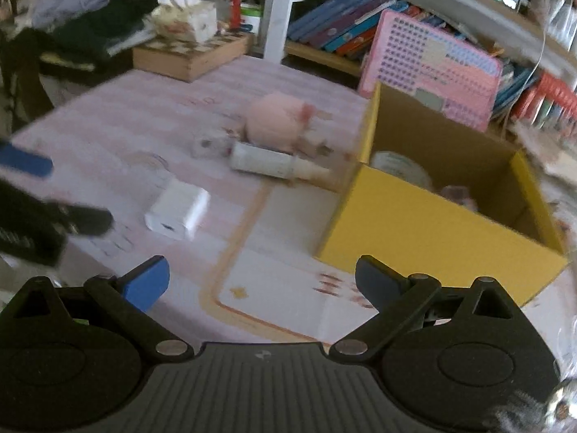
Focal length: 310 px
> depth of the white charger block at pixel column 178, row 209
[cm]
27.4 cm
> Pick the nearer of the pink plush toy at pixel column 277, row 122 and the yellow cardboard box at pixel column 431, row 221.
The yellow cardboard box
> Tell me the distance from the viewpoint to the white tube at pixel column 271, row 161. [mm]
349 mm
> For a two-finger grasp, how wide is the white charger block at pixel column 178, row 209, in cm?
4.7 cm
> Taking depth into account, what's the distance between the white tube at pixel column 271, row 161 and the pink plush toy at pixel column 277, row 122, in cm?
4.9 cm
